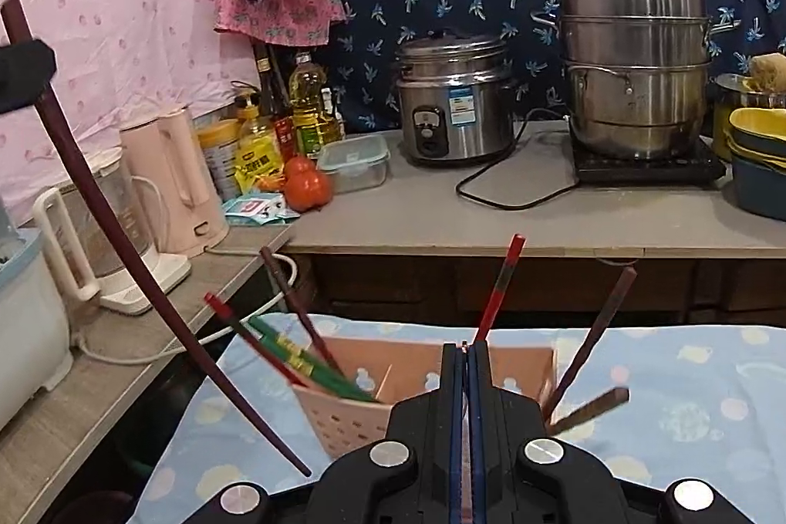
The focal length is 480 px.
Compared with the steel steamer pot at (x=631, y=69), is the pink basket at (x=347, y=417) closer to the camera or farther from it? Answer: closer
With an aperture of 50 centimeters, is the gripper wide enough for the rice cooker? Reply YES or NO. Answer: YES
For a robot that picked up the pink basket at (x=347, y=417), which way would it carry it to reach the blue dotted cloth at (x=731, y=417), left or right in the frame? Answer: right
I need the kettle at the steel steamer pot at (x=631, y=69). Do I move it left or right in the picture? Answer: right
